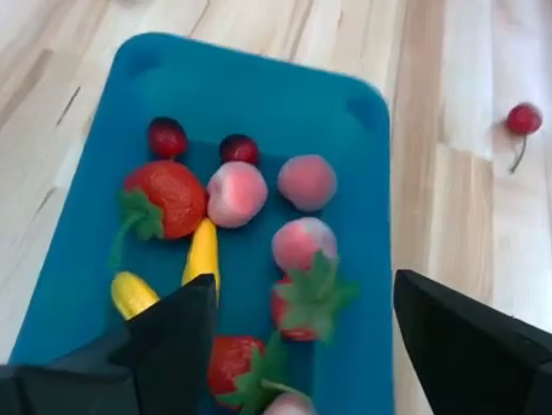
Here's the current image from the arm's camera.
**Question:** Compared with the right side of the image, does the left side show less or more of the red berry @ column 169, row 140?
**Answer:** more

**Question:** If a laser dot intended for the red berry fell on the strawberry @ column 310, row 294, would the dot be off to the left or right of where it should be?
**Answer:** right

